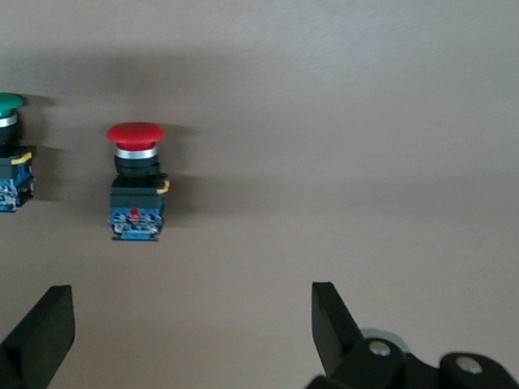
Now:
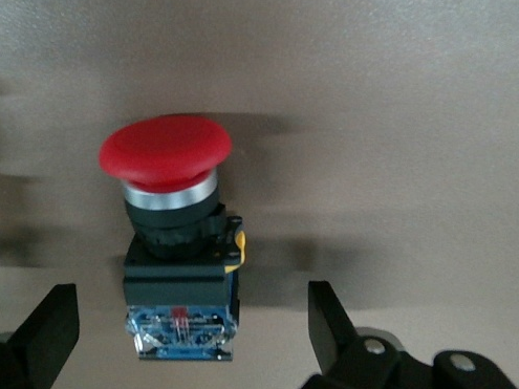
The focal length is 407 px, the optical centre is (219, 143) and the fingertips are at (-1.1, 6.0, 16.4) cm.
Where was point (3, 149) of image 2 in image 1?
[49, 134]
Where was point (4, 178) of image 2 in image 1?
[47, 149]
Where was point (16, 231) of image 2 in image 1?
[47, 178]
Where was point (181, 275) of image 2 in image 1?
[137, 192]
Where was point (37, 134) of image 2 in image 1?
[69, 127]
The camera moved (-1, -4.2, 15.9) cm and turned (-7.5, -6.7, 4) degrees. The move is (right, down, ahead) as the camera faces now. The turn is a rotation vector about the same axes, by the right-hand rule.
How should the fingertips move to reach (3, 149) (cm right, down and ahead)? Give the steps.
In image 1: (49, 134)
Lens distortion: small
Without the rotation = (49, 134) rotated by (7.5, 6.7, -4) degrees = (99, 92)
Parallax in x = 99 - 3 = 96 px
Pixels from centre = 99 - 219 = -120 px
Depth = (focal length · move right - pixels from centre · move ahead) / parallax = (407 · (-1) - (-120) · 15.9) / 96 = (-407 - (-1908)) / 96 = 1501 / 96 = 15.6 cm
Right of the camera = (x - centre x) · depth / focal length = (3 - 219) · 15.6 / 407 = -8.3 cm
Down from the camera = (y - centre y) · depth / focal length = (149 - 143) · 15.6 / 407 = 0.2 cm
From the fingertips = (right, down, depth) - fingertips = (-8.3, 0.2, 15.6) - (-1.1, 6.0, 16.4) = (-7.2, -5.8, -0.8) cm
Would the fingertips close on that exact spot? no
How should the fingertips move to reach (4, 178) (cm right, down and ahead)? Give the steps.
In image 1: (47, 149)
Lens distortion: small
Without the rotation = (47, 149) rotated by (7.5, 6.7, -4) degrees = (99, 106)
Parallax in x = 99 - 4 = 95 px
Pixels from centre = 99 - 219 = -120 px
Depth = (focal length · move right - pixels from centre · move ahead) / parallax = (407 · (-1) - (-120) · 15.9) / 95 = (-407 - (-1908)) / 95 = 1501 / 95 = 15.8 cm
Right of the camera = (x - centre x) · depth / focal length = (4 - 219) · 15.8 / 407 = -8.3 cm
Down from the camera = (y - centre y) · depth / focal length = (178 - 143) · 15.8 / 407 = 1.4 cm
From the fingertips = (right, down, depth) - fingertips = (-8.3, 1.4, 15.8) - (-1.1, 6.0, 16.4) = (-7.2, -4.6, -0.6) cm
Would the fingertips close on that exact spot? no
